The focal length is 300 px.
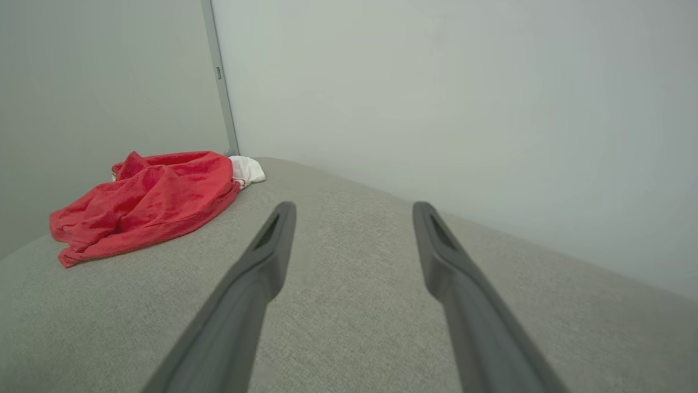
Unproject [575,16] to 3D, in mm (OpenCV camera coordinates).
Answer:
(321, -255, 395)

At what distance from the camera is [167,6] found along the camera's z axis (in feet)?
2.517

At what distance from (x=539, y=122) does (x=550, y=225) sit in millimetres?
185

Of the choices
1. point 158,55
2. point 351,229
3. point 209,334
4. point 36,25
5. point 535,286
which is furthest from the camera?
point 158,55

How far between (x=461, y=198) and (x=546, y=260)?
9.75 inches

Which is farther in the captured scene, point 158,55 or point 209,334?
point 158,55

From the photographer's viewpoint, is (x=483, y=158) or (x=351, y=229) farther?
(x=483, y=158)

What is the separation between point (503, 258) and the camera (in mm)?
360

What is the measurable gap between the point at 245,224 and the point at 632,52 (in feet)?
1.897

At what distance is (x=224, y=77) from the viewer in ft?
3.099

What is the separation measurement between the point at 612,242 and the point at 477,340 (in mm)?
571

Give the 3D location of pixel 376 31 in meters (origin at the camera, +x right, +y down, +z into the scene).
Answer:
(0.056, -0.333, 0.582)

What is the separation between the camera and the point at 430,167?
2.022 ft

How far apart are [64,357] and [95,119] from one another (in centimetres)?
70.4

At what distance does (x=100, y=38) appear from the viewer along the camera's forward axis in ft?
2.247

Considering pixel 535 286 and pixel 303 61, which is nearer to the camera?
pixel 535 286

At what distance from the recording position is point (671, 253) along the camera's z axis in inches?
16.54

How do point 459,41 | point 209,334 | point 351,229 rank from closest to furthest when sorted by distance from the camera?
point 209,334 → point 351,229 → point 459,41

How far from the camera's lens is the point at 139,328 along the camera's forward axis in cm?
27.6

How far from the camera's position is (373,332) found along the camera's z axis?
0.264m

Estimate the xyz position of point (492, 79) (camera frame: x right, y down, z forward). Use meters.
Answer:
(0.243, -0.198, 0.488)

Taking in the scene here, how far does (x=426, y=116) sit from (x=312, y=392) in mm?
508

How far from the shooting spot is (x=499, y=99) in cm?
49.3
